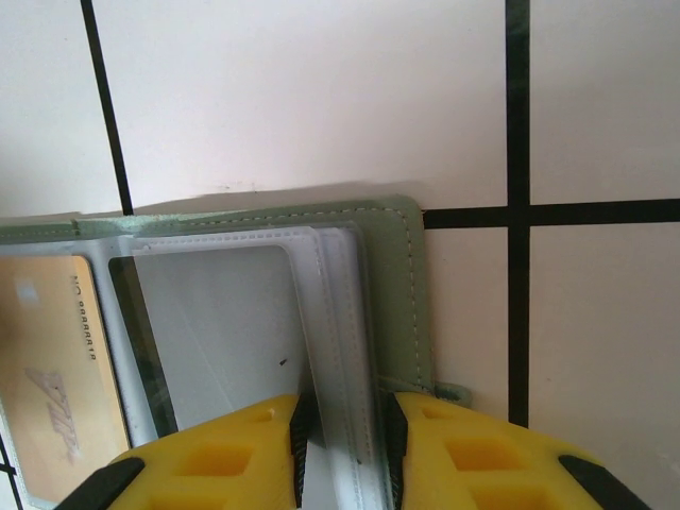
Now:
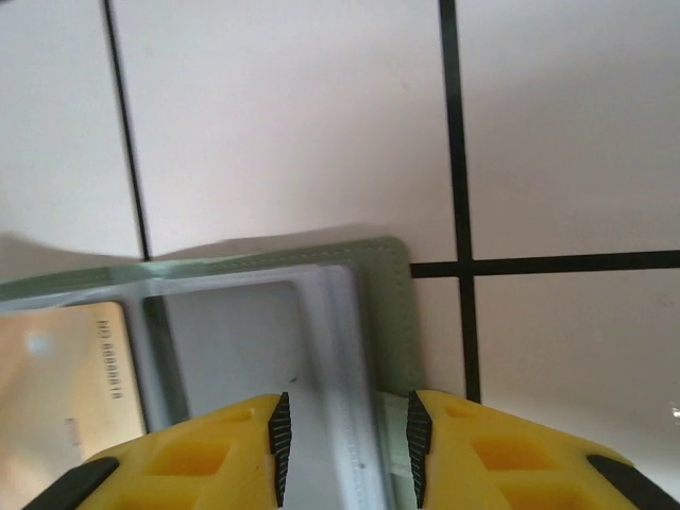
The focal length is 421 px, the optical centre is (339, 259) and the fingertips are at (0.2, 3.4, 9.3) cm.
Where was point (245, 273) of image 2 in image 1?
[227, 234]
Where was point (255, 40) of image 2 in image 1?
out of view
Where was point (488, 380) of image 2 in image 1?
[537, 359]
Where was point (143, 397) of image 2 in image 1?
[114, 363]
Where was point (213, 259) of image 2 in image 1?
[190, 216]
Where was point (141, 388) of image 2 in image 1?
[112, 353]
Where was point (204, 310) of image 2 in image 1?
[181, 277]
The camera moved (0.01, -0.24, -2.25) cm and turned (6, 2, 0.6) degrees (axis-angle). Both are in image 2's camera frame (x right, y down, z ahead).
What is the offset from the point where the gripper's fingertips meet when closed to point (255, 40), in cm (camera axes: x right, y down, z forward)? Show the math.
Match in image 1: out of view, so can't triangulate
Estimated depth ≈ 11.2 cm
Right of the camera = (x - centre x) * depth / focal length = (255 - 339) * 11.2 / 421 = -2.2 cm
Down from the camera = (y - centre y) * depth / focal length = (40 - 259) * 11.2 / 421 = -5.8 cm
Offset = (right, down, depth) - fingertips = (-2.2, -5.8, 11.2) - (0.2, 3.4, 9.3) = (-2.4, -9.2, 1.9) cm
Between the fingers? no
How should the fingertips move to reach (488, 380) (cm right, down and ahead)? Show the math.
Match in image 1: (537, 359)
Lens distortion: small
Corrected for the turn = (537, 359) rotated by (-6, -2, -0.6) degrees = (526, 403)
Shift in x = 526 - 488 = 38 px
Pixels from centre = 526 - 339 = 187 px
Depth = (focal length * move right - pixels from centre * move ahead) / shift = (421 * 0.01 - 187 * (-2.25)) / 38 = (4.21 - (-420.75)) / 38 = 424.96 / 38 = 11.2 cm
Right of the camera = (x - centre x) * depth / focal length = (488 - 339) * 11.2 / 421 = 4.0 cm
Down from the camera = (y - centre y) * depth / focal length = (380 - 259) * 11.2 / 421 = 3.2 cm
Offset = (right, down, depth) - fingertips = (4.0, 3.2, 11.2) - (0.2, 3.4, 9.3) = (3.8, -0.2, 1.9) cm
Between the fingers? no
